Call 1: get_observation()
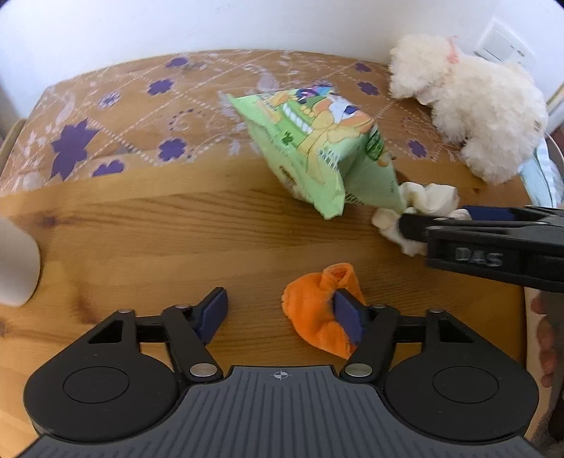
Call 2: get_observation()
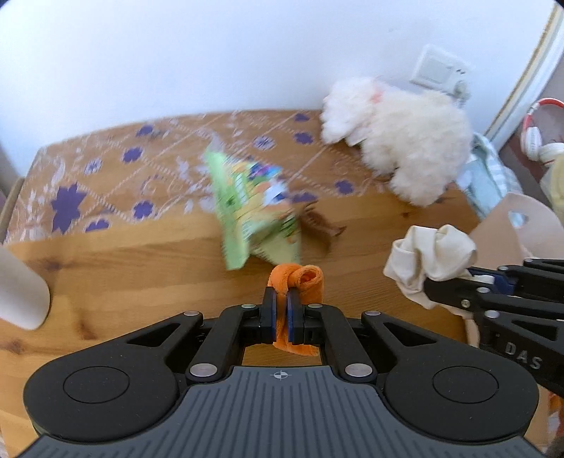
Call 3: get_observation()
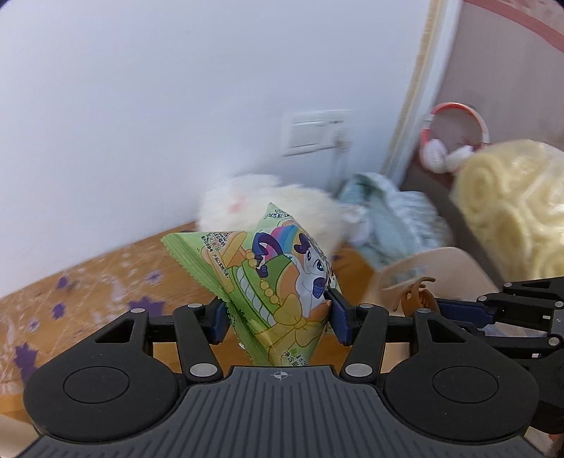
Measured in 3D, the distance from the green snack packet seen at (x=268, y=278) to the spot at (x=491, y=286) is 13.8 in.
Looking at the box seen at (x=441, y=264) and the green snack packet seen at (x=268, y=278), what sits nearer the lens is the green snack packet.
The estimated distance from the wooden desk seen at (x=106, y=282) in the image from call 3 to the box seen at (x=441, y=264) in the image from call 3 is 20.9 in.
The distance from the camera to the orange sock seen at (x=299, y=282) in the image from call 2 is 6.0 in.
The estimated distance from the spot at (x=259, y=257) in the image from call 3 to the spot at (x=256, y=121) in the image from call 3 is 13.7 in.
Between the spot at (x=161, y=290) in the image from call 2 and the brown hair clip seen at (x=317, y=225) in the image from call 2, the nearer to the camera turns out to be the spot at (x=161, y=290) in the image from call 2.
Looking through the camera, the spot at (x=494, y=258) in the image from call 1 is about 3.9 in away.
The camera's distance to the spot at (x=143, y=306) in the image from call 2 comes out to 8.7 in.
